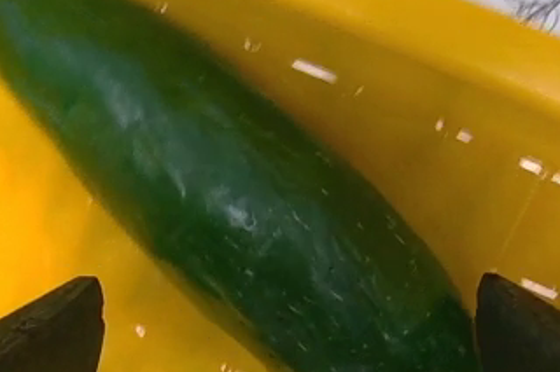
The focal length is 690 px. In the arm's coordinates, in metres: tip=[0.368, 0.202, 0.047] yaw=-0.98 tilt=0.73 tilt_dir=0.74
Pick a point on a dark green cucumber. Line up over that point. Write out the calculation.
Dark green cucumber: pixel (287, 245)
Where the gripper would land: (288, 293)
Gap right in the picture ≈ 0.002 m
Gap up in the picture ≈ 0.014 m
Picture right, in the arm's axes = (cos(yaw), sin(yaw)) = (cos(-0.98), sin(-0.98)) = (0.557, -0.830)
Picture up, in the arm's axes = (-sin(yaw), cos(yaw)) = (0.830, 0.557)
Move = gap right × picture right + gap up × picture up = 0.002 × (0.557, -0.830) + 0.014 × (0.830, 0.557) = (0.013, 0.006) m
Target = tip + move = (0.368, 0.202) + (0.013, 0.006) = (0.381, 0.208) m
Distance to move = √(0.013² + 0.006²) = 0.014 m
Lined up already (within 0.02 m)? 0.014 < 0.02, so yes
